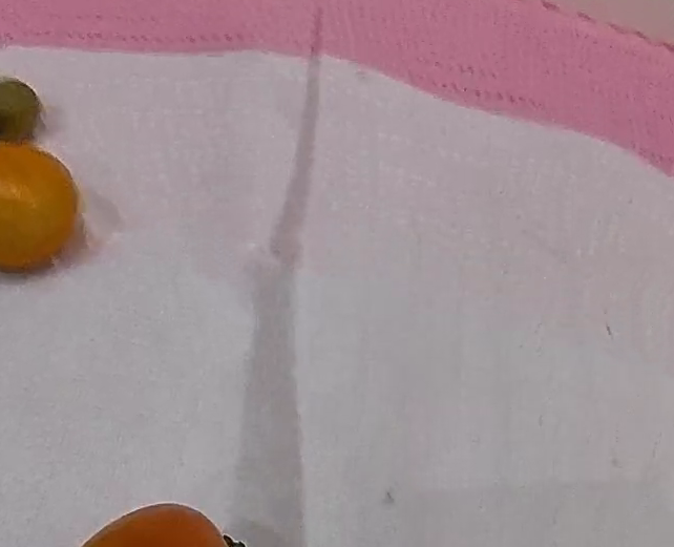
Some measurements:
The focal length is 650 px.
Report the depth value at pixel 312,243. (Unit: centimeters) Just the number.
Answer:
20.4
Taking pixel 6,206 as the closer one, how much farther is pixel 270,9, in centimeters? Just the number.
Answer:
14.6
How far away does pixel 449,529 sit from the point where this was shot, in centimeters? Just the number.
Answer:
15.2
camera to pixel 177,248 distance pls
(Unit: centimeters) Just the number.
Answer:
19.5
